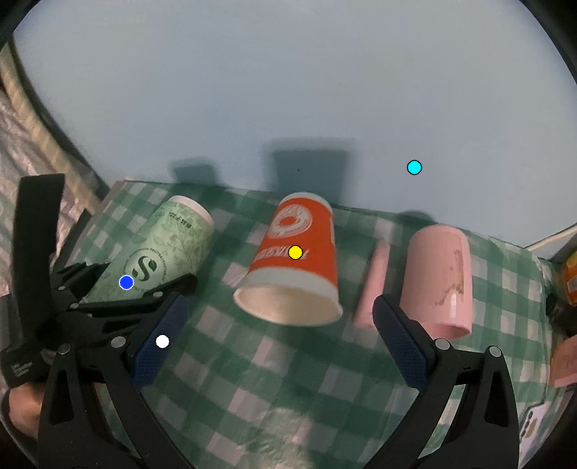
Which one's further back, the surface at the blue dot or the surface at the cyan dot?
Farther: the surface at the cyan dot
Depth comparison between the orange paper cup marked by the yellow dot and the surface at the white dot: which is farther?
Probably the orange paper cup marked by the yellow dot.
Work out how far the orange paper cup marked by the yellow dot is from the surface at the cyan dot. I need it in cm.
It's about 14.9 centimeters.
